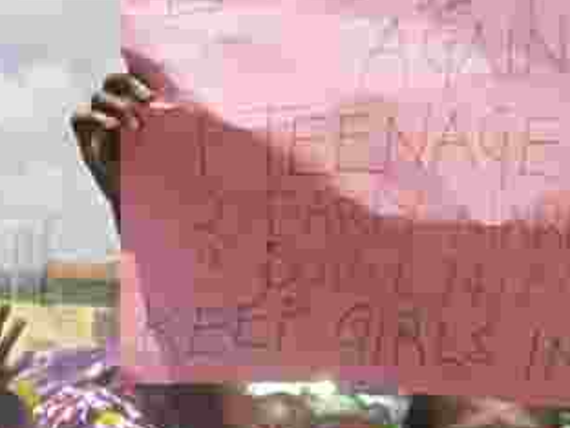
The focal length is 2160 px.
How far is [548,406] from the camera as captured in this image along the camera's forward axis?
3.19 metres

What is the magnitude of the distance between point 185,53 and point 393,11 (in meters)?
0.32

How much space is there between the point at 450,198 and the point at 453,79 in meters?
0.18

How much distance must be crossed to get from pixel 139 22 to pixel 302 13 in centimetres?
24

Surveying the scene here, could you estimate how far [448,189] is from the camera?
10.6ft

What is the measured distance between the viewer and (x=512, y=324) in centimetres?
318

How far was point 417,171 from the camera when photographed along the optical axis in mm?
3235

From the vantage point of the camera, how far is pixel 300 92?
3250 mm

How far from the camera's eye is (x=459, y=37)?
3295mm

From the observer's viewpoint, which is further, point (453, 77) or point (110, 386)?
point (110, 386)

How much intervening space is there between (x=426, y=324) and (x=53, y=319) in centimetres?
1039

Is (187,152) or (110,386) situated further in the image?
(110,386)

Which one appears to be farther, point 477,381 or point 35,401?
point 35,401

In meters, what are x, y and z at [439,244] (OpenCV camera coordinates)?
(0.23, 0.04, 3.22)

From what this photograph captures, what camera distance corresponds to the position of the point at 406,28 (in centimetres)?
330

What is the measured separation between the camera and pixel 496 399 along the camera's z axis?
323 centimetres

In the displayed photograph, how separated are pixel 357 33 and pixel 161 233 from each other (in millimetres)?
430

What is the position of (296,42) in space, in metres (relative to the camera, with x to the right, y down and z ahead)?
(0.02, -0.26, 3.28)

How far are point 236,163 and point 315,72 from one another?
0.18 meters

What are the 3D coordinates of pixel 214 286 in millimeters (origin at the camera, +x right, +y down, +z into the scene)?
(-102, 105, 3190)

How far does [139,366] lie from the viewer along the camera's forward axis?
312 centimetres
